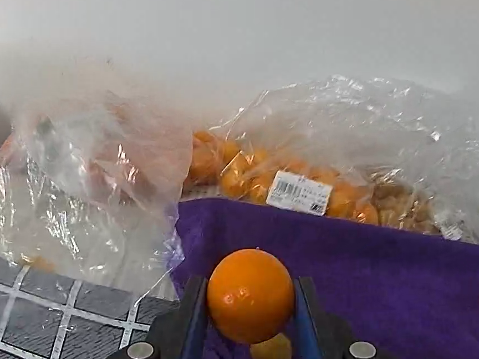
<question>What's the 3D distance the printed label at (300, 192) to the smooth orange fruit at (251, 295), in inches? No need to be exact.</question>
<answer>About 9 inches, straight-line.</answer>
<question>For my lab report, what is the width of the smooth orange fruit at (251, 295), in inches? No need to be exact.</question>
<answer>Close to 1 inch.</answer>
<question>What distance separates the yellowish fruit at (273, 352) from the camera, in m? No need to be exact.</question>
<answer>That's 0.18 meters.</answer>
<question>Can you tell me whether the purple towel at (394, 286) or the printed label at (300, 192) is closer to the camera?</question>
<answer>Pretty sure it's the purple towel.</answer>
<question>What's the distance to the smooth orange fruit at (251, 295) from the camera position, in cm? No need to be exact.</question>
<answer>Roughly 10 centimeters from the viewpoint.</answer>
